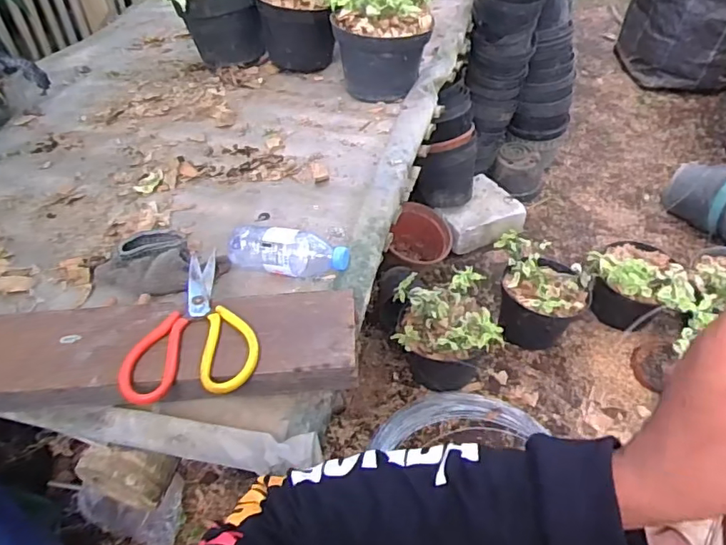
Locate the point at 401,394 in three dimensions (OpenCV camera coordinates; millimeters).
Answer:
(73, 228, 1039)

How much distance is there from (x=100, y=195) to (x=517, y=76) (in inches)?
37.66

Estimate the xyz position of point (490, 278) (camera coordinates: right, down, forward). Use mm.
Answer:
(292, 14, 1274)

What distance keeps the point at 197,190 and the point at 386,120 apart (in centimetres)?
33.1

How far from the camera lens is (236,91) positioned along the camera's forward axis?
1107mm

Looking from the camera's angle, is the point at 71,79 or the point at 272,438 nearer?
the point at 272,438

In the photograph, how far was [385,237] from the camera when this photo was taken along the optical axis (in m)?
0.694

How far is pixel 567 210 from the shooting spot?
4.823 feet

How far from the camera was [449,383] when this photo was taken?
1062 mm

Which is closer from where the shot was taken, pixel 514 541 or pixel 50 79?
pixel 514 541

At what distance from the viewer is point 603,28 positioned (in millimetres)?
2245

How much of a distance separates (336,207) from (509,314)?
48.5 centimetres

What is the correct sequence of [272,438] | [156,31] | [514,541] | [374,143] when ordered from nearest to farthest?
1. [514,541]
2. [272,438]
3. [374,143]
4. [156,31]

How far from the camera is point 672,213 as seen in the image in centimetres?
141.8

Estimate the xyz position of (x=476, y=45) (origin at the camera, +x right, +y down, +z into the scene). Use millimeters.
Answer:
(263, -524, 1285)

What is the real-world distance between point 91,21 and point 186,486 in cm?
154.8

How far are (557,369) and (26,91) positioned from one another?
4.251ft

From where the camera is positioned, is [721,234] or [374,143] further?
[721,234]

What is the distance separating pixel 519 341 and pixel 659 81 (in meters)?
1.315

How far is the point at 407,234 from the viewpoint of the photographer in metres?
1.321

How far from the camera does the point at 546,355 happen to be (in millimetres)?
1117

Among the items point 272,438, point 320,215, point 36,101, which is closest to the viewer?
point 272,438

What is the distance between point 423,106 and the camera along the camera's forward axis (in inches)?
36.90
